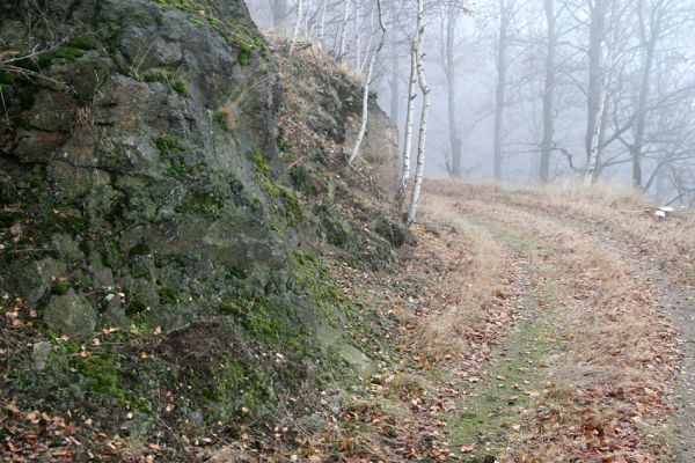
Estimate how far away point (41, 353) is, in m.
4.703
